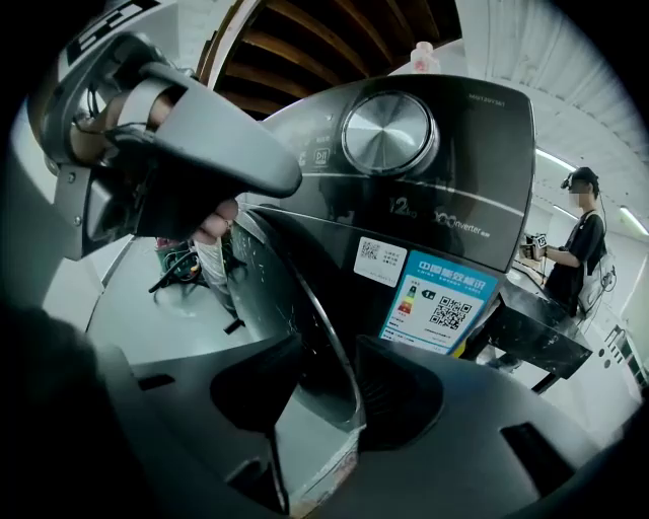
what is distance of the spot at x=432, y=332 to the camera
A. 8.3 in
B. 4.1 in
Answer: B
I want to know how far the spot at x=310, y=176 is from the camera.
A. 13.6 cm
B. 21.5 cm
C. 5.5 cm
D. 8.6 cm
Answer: A
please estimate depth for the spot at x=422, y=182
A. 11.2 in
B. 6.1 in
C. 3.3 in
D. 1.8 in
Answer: C
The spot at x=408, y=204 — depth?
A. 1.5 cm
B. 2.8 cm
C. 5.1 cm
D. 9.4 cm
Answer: D
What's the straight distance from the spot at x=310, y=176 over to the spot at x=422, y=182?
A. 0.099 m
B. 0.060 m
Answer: A
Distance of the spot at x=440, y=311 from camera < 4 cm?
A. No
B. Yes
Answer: A
